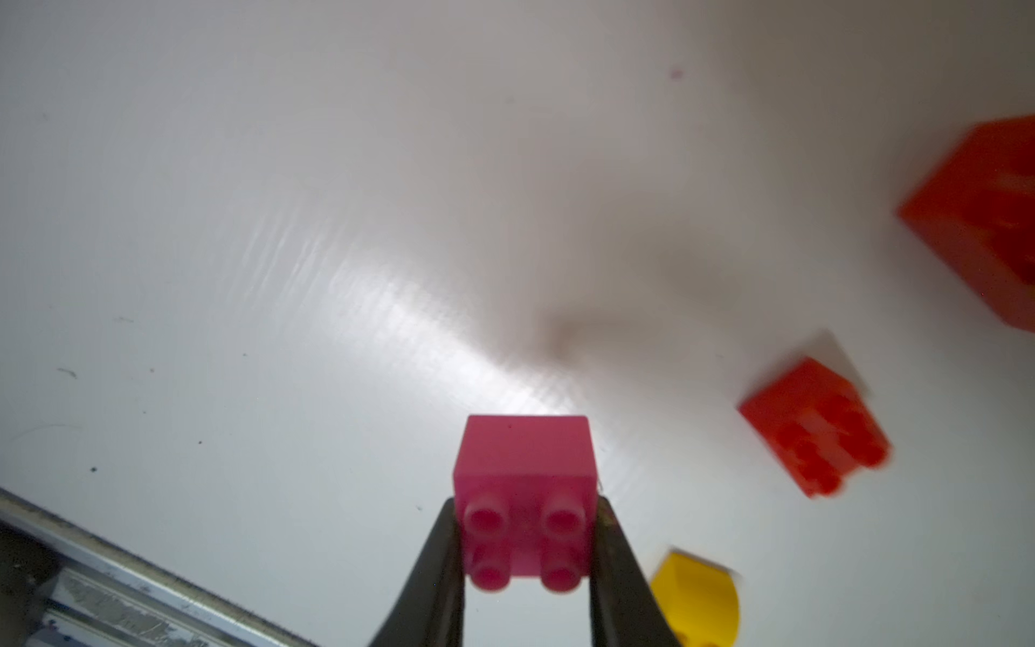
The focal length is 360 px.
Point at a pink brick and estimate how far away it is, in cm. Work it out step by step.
Pixel: (526, 466)
Edge pixels: (456, 503), (596, 504)
Span in pixels = sqrt((596 - 456)^2 + (504 - 503)^2) = 140 px
True span ≈ 3.5 cm
Distance from the camera = focal length * true span / span in pixels = 360 * 3.5 / 140 = 9.0 cm
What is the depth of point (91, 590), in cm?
16.1
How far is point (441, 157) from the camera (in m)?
0.111
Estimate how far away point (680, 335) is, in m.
0.129
